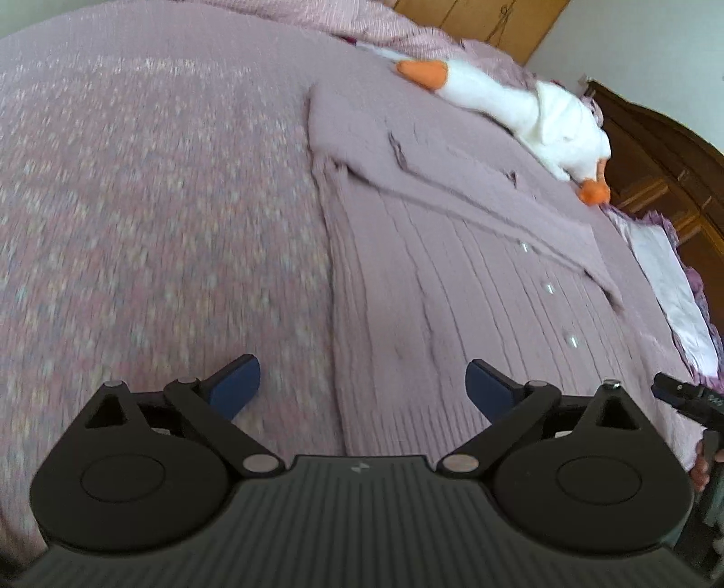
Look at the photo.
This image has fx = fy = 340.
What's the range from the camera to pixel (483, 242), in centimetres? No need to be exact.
30cm.

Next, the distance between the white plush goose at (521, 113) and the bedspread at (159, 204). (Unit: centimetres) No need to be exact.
99cm.

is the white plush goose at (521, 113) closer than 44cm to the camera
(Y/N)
N.

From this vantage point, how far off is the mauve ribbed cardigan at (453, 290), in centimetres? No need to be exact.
23cm.

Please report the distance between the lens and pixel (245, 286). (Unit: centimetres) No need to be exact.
16cm.

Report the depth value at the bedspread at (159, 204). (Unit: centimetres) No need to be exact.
17cm.

